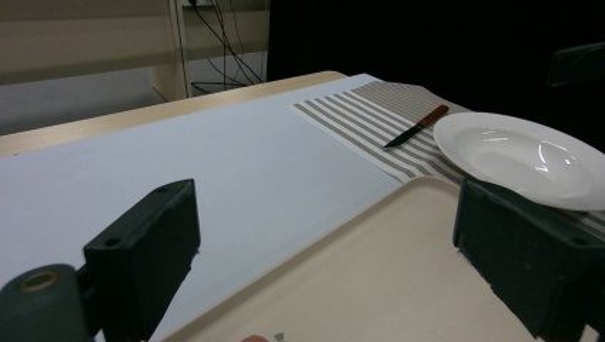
I want to know how far the spot at (x=74, y=109) is from the camera. Give it in centimetres. Reply in plain English.
Answer:
The camera is 187.6 cm from the spot at (x=74, y=109).
I want to know how far the spot at (x=343, y=255) is from the camera. Give it in centimetres. Reply in plain English.
Answer:
The camera is 26.5 cm from the spot at (x=343, y=255).
I want to know how far the spot at (x=374, y=289) is from the camera. Give it in centimetres. Reply in plain English.
Answer:
The camera is 24.1 cm from the spot at (x=374, y=289).
I want to know how far the spot at (x=66, y=220) is from the camera. Give it in centimetres. Reply in plain English.
Answer:
The camera is 27.3 cm from the spot at (x=66, y=220).
I want to know how far the spot at (x=204, y=74) is from the camera. Give it in centimetres. Reply in plain English.
Answer:
The camera is 217.2 cm from the spot at (x=204, y=74).
I want to know how far the spot at (x=113, y=292) is from the camera. Give it in centimetres. Reply in plain English.
Answer:
The camera is 6.2 cm from the spot at (x=113, y=292).
